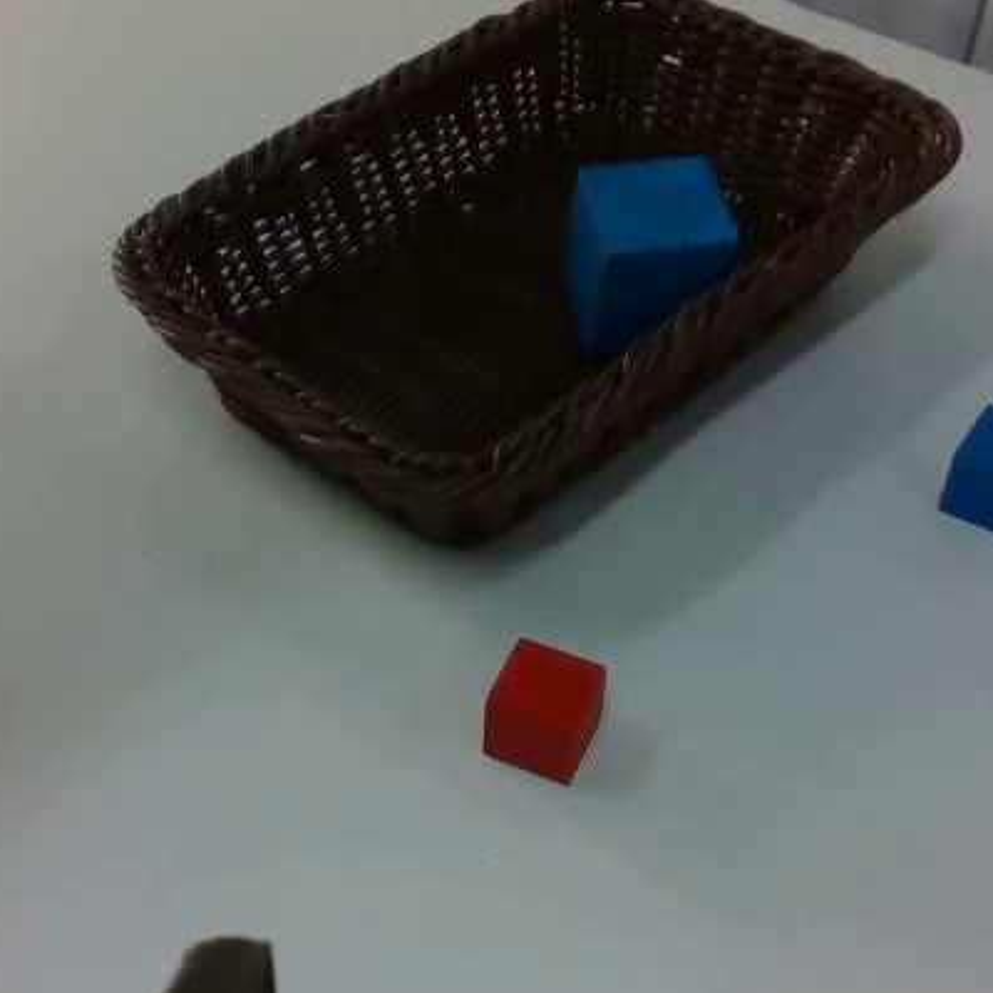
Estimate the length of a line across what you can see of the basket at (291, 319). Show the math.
Physical size: about 27.9 cm
Opposite edges: (246, 425), (809, 44)
Size in the image = sqrt((809 - 246)^2 + (425 - 44)^2) = 680 px
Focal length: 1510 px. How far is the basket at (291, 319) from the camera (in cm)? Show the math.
Depth = focal length * physical size / size in the image = 1510 * 27.9 / 680 = 62.0 cm
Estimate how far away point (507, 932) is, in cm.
44.0
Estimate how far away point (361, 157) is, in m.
0.608
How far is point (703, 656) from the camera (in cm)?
50.5
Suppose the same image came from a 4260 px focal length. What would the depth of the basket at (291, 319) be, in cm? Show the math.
Depth = focal length * physical size / size in the image = 4260 * 27.9 / 680 = 174.8 cm
